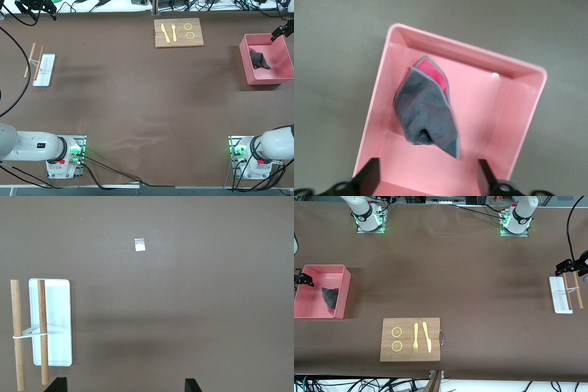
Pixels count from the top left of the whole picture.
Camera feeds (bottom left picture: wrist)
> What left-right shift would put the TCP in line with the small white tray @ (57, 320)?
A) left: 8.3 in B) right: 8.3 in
A
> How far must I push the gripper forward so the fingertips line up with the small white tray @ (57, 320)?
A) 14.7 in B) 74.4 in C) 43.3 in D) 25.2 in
A
